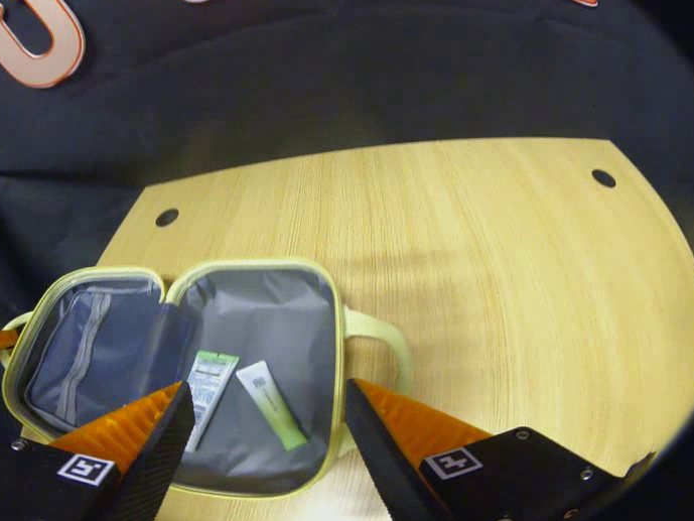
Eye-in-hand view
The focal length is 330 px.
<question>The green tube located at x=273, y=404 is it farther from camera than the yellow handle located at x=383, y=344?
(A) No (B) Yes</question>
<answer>(A) No</answer>
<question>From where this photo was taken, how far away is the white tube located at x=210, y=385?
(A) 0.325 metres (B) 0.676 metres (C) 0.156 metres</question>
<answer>(A) 0.325 metres</answer>
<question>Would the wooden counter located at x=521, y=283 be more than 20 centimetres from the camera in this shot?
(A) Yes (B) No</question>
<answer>(A) Yes</answer>
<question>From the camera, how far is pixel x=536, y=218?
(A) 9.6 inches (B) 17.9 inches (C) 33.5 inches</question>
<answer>(B) 17.9 inches</answer>
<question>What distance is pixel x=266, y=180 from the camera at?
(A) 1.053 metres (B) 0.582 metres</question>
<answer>(B) 0.582 metres</answer>
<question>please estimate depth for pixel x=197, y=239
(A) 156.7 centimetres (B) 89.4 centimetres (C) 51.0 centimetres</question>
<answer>(C) 51.0 centimetres</answer>
